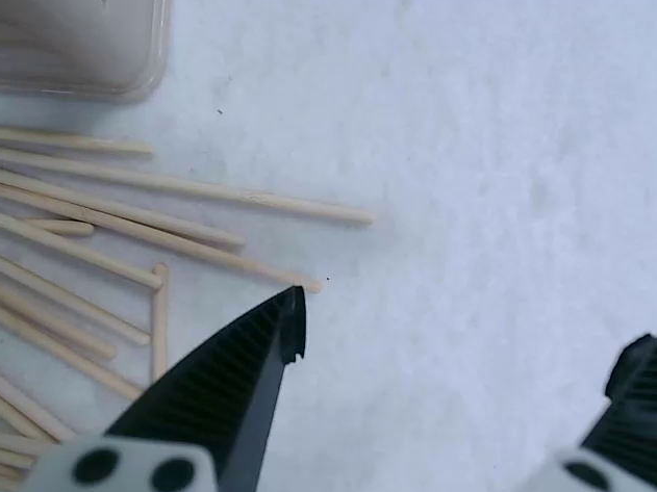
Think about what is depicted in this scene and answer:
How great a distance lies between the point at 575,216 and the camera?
0.189 m

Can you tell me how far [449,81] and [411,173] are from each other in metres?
0.039

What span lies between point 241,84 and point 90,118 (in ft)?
0.207

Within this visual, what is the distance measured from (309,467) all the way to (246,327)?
10.8 centimetres

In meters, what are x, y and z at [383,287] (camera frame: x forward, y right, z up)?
(0.191, 0.022, -0.017)

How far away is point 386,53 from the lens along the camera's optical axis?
190 millimetres

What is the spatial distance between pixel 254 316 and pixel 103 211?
0.108 m

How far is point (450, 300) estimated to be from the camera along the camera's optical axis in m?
0.190

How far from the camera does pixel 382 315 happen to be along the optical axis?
19.1cm

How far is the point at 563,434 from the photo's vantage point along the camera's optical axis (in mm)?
190

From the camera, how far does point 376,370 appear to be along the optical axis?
19.1cm

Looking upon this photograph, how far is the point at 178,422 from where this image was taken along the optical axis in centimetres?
8.2

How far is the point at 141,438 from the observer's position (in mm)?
78

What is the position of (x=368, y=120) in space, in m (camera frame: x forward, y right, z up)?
(0.190, 0.016, 0.051)

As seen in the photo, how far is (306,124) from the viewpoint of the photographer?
190mm

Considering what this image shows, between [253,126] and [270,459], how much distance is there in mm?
135

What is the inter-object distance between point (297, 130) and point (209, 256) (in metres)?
0.062

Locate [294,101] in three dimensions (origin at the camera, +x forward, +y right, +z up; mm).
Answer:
(190, -14, 59)
